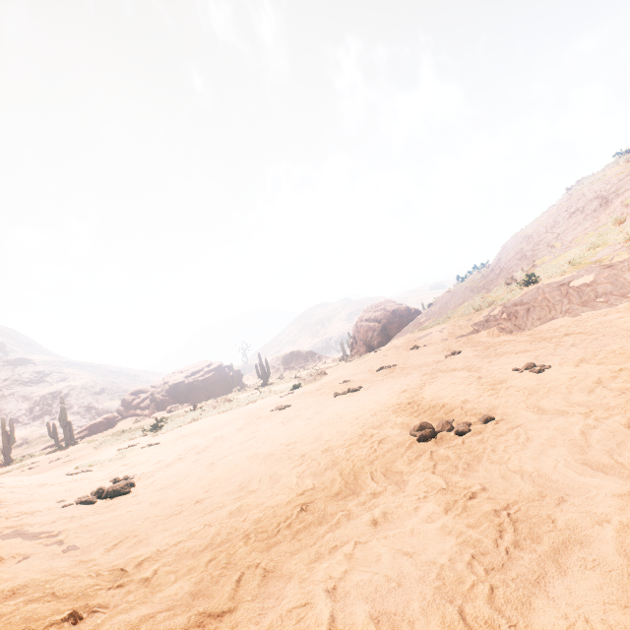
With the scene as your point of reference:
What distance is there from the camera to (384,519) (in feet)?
6.37

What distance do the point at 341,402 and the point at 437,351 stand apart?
456 centimetres

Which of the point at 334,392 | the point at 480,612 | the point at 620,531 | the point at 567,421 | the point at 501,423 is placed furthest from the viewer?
the point at 334,392

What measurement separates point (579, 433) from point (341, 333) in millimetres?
76965

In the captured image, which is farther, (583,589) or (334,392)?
(334,392)

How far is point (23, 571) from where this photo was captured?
74.7 inches

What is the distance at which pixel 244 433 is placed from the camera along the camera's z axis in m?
6.70

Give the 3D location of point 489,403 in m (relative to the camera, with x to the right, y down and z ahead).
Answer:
(2.14, 1.08, 3.86)

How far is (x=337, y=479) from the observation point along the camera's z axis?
284 cm

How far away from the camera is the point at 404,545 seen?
1.61 m

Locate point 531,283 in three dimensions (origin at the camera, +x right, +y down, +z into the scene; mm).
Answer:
(7159, -1027, 10438)

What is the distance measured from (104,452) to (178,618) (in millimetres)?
13136

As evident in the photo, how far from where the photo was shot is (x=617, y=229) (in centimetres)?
995

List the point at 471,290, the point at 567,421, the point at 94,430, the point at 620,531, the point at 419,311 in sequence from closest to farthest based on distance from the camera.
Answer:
1. the point at 620,531
2. the point at 567,421
3. the point at 471,290
4. the point at 419,311
5. the point at 94,430

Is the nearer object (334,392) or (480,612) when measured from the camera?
(480,612)

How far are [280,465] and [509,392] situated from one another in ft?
9.92

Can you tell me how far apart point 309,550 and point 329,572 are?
0.34m

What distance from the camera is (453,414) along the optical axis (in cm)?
374

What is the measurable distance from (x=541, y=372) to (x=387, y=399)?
2.45m

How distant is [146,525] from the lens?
2701 mm

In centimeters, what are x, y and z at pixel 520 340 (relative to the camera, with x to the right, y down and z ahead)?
(519, 63, 796)

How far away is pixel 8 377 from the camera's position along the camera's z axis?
2432 inches

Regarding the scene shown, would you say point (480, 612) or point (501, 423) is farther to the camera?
point (501, 423)
